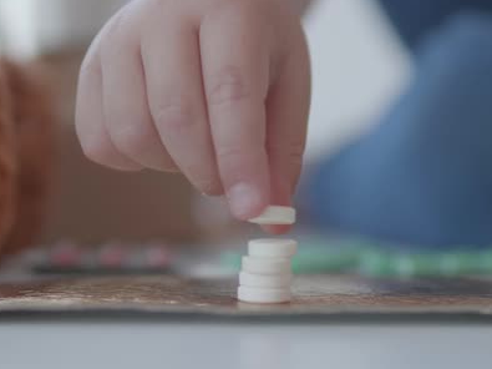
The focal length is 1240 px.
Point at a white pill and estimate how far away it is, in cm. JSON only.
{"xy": [264, 294], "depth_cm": 28.3}
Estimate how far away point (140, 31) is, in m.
0.295
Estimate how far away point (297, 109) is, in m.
0.313
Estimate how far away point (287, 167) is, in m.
0.307
